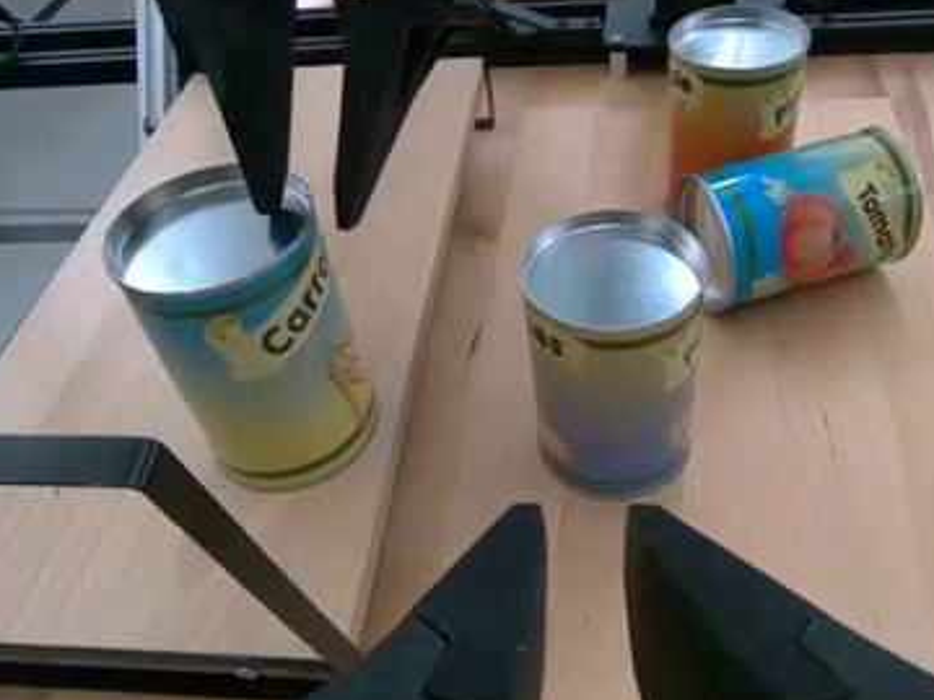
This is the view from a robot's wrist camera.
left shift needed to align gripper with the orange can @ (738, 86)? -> No
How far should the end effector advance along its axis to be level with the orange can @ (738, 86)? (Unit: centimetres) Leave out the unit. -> 32.4
